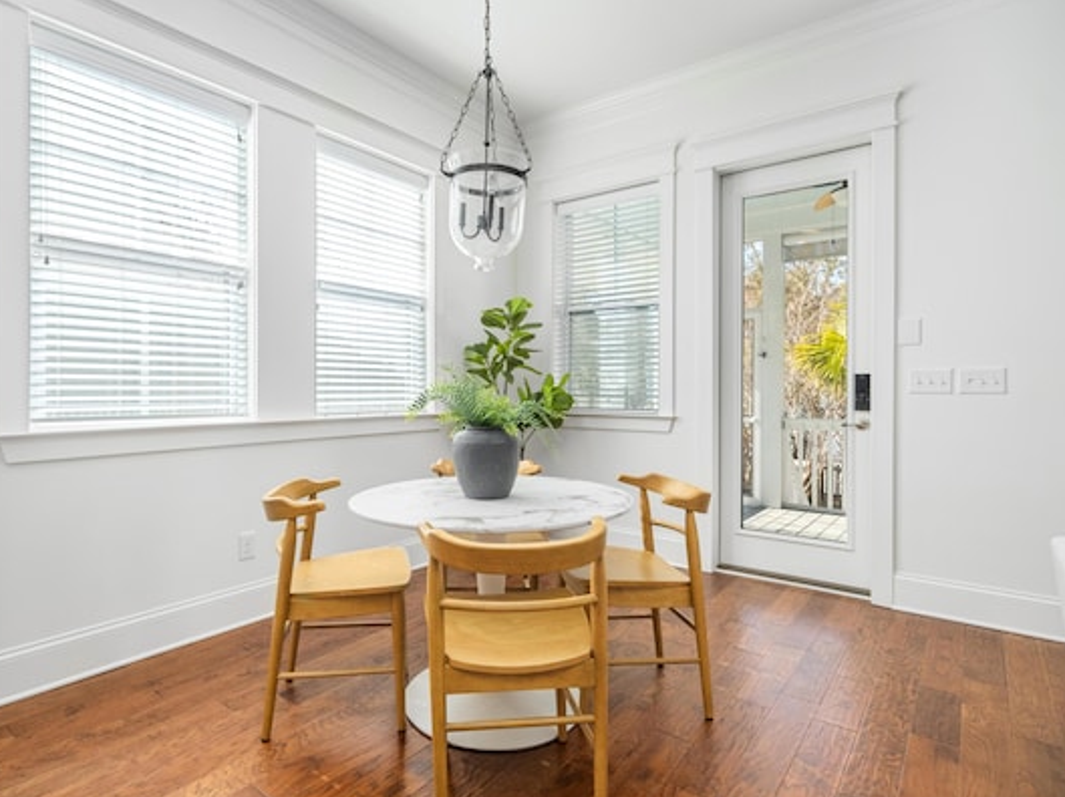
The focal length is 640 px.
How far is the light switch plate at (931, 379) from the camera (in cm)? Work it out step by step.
Opposite edges: (908, 381), (954, 381)
Real size ≈ 22.0 cm
Apparent size = 954 - 908 = 46 px
Depth = focal length · real size / apparent size = 640 · 22.0 / 46 = 306.1 cm
